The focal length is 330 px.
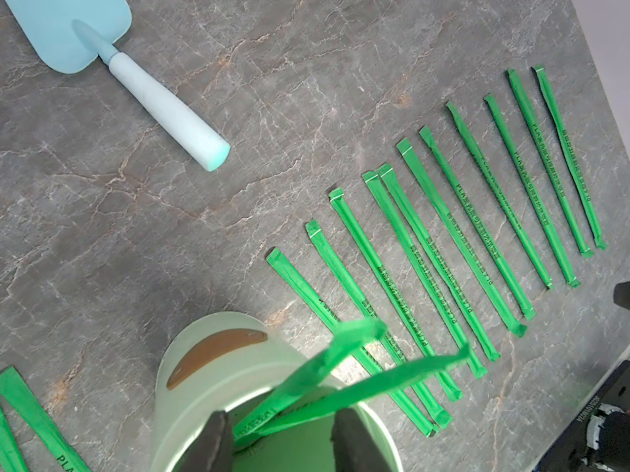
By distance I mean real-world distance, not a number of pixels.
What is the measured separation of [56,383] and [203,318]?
0.109 m

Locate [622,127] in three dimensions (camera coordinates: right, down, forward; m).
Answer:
(0.409, -0.137, 0.500)

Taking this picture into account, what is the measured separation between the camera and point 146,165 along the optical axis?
247 mm

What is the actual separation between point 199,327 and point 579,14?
587 millimetres

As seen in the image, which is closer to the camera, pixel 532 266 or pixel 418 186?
pixel 418 186

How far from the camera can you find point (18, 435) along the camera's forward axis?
20.3 cm

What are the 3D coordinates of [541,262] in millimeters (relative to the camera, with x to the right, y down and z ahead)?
(257, 29, 415)

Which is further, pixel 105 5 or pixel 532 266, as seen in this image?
pixel 532 266

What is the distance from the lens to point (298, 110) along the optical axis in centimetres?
30.3

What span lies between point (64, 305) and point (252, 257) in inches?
5.60

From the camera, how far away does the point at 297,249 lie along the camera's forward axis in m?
0.296

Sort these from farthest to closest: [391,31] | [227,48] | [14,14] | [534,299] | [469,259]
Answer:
[534,299]
[469,259]
[391,31]
[227,48]
[14,14]

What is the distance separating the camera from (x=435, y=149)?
0.363 m

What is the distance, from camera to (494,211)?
395 mm

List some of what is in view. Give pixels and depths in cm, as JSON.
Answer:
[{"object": "blue trowel", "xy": [86, 25], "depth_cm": 22.6}]

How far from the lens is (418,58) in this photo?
362 mm

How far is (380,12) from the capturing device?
1.135ft

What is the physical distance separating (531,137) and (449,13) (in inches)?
6.53
